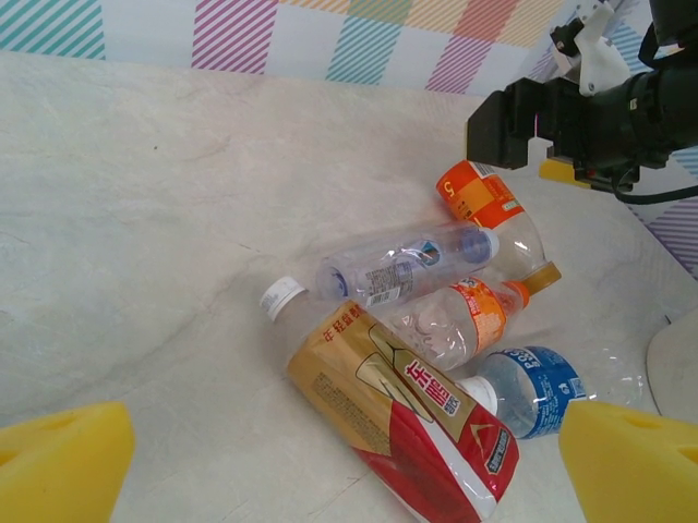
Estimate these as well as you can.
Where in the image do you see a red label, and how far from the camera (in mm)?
(x=436, y=421), 239 mm
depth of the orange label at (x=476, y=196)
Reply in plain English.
The orange label at (x=476, y=196) sits 438 mm from the camera.
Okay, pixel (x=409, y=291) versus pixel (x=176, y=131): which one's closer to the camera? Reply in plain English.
Of pixel (x=409, y=291) and pixel (x=176, y=131), the shallower in depth is pixel (x=409, y=291).
